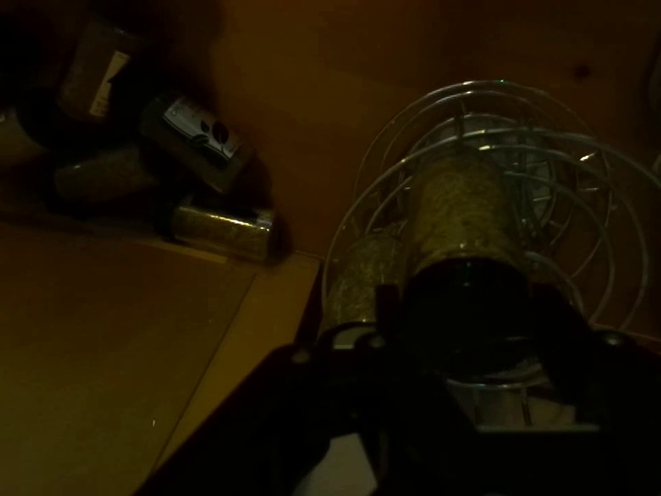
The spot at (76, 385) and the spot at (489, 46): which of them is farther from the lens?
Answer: It would be the spot at (489, 46).
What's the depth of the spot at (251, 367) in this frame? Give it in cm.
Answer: I'd estimate 32.0 centimetres.
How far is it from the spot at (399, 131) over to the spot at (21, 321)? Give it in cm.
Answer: I'd say 27.5 centimetres.
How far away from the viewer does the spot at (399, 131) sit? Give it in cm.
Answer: About 36.8 centimetres.
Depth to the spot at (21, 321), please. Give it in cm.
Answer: I'd estimate 32.9 centimetres.
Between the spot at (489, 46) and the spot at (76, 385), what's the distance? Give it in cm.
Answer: ~33.2 centimetres
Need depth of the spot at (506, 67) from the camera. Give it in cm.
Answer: That's 34.3 centimetres.
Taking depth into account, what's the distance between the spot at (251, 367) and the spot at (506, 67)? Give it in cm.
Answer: 26.4 centimetres or so.
